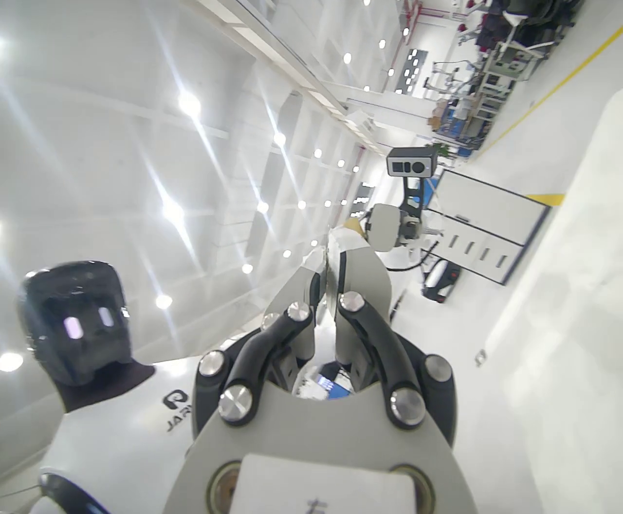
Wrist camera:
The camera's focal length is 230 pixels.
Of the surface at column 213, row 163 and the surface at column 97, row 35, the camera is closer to the surface at column 97, row 35.
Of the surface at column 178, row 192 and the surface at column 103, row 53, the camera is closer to the surface at column 103, row 53.
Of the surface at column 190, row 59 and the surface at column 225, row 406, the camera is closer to the surface at column 225, row 406.
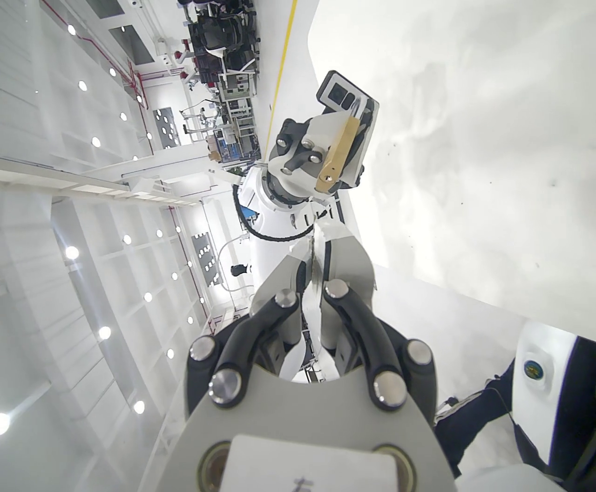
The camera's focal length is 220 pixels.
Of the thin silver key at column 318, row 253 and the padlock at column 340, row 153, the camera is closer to the thin silver key.
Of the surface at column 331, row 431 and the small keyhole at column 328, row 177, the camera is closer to the surface at column 331, row 431.
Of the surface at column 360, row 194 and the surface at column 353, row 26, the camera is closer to the surface at column 353, row 26.
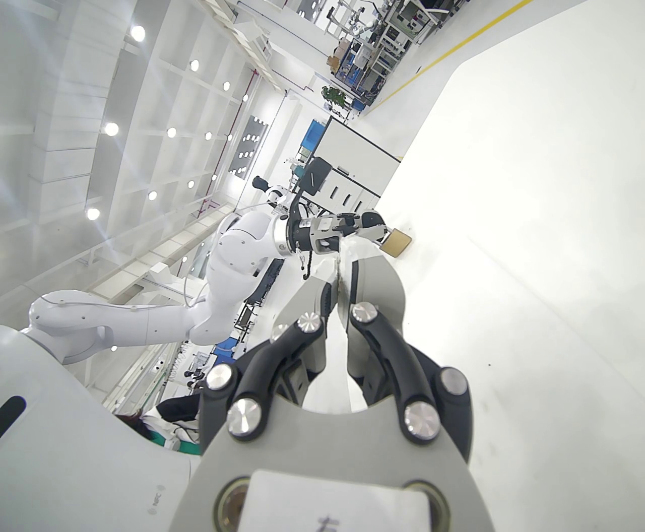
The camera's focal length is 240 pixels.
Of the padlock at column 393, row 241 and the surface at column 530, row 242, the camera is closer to the surface at column 530, row 242.
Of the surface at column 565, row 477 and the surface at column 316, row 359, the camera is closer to the surface at column 316, row 359.
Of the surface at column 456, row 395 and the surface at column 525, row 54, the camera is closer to the surface at column 456, row 395.
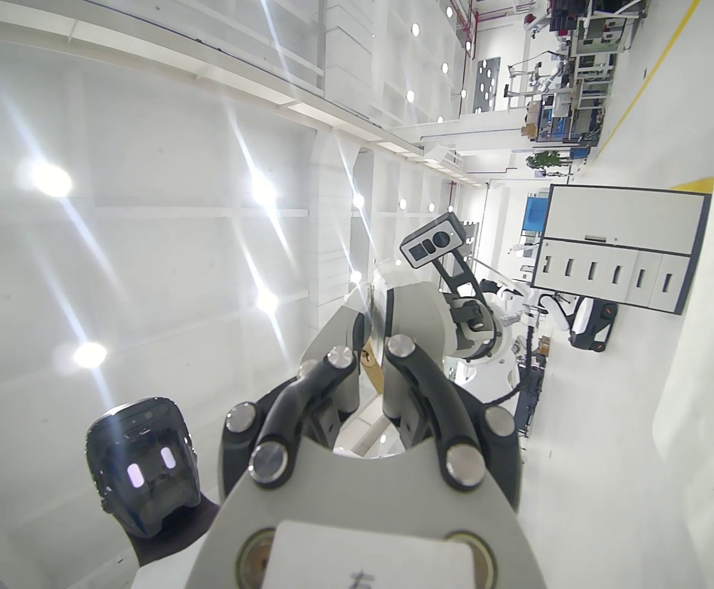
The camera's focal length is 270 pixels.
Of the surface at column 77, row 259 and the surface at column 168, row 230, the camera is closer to the surface at column 77, row 259.
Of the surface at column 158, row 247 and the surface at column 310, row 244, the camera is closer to the surface at column 158, row 247.
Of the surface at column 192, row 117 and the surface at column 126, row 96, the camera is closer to the surface at column 126, row 96.
